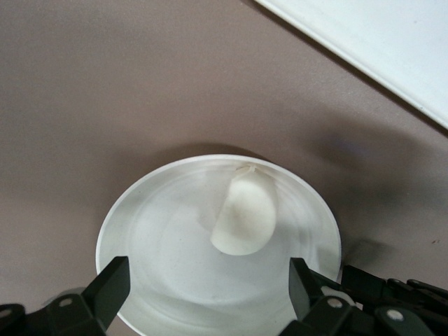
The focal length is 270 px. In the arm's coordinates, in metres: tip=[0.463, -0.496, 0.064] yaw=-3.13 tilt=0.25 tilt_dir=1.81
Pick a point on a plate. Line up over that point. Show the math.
Plate: at (192, 290)
Where the gripper would land: (209, 221)
Error right in the picture ≈ -0.018 m
Error up in the picture ≈ -0.072 m
Picture right, in the arm's axes = (cos(yaw), sin(yaw)) = (cos(-3.13), sin(-3.13)) = (-1.000, -0.012)
Picture up, in the arm's axes = (-sin(yaw), cos(yaw)) = (0.012, -1.000)
Move = error right × picture right + error up × picture up = -0.018 × (-1.000, -0.012) + (-0.072) × (0.012, -1.000) = (0.017, 0.072) m
New position = tip + move = (0.463, -0.496) + (0.017, 0.072) = (0.480, -0.424) m
Length of the move = √(0.017² + 0.072²) = 0.074 m
Lined up already (within 0.02 m)? 0.074 ≥ 0.02, so no
